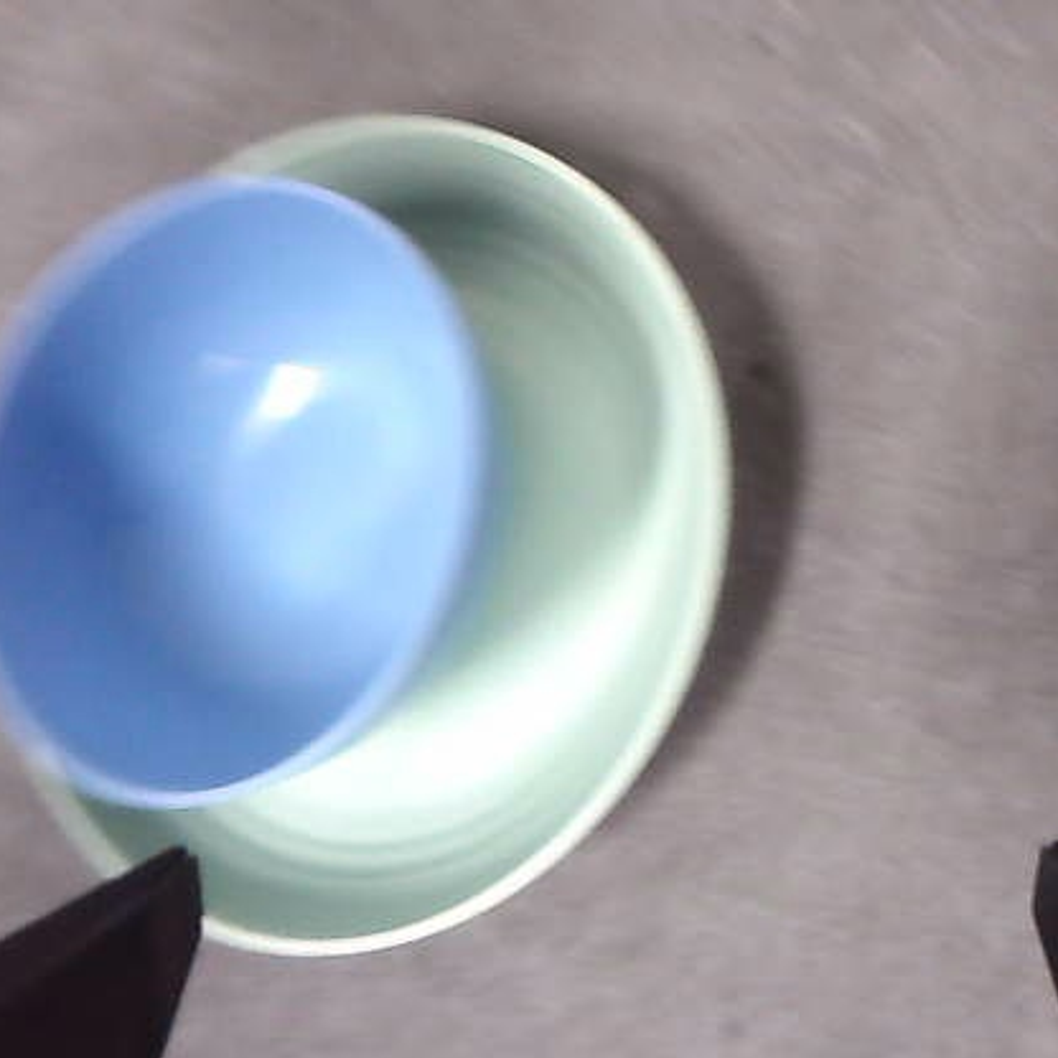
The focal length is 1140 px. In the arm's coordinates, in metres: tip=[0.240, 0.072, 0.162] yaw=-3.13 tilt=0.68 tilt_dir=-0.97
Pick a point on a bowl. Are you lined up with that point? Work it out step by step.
Bowl: at (217, 497)
Where the gripper would land if lowered vertically: (877, 853)
Gap right in the picture ~ -0.169 m
Gap up in the picture ~ 0.091 m
Picture right, in the arm's axes = (cos(yaw), sin(yaw)) = (cos(-3.13), sin(-3.13)) = (-1.000, -0.012)
Picture up, in the arm's axes = (-sin(yaw), cos(yaw)) = (0.012, -1.000)
Move = gap right * picture right + gap up * picture up = -0.169 * (-1.000, -0.012) + 0.091 * (0.012, -1.000) = (0.170, -0.089) m
Goal = tip + move = (0.240, 0.072) + (0.170, -0.089) = (0.410, -0.017) m
Distance to move = sqrt(0.170**2 + (-0.089)**2) = 0.192 m
Lined up (within 0.02 m)? 0.192 >= 0.02, so no
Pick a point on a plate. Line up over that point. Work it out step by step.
Plate: at (596, 509)
Where the gripper would land if lowered vertically: (877, 853)
Gap right in the picture ~ -0.064 m
Gap up in the picture ~ 0.082 m
Picture right, in the arm's axes = (cos(yaw), sin(yaw)) = (cos(-3.13), sin(-3.13)) = (-1.000, -0.012)
Picture up, in the arm's axes = (-sin(yaw), cos(yaw)) = (0.012, -1.000)
Move = gap right * picture right + gap up * picture up = -0.064 * (-1.000, -0.012) + 0.082 * (0.012, -1.000) = (0.065, -0.081) m
Goal = tip + move = (0.240, 0.072) + (0.065, -0.081) = (0.305, -0.009) m
Distance to move = sqrt(0.065**2 + (-0.081)**2) = 0.104 m
Lined up before moving (within 0.02 m)? 0.104 >= 0.02, so no
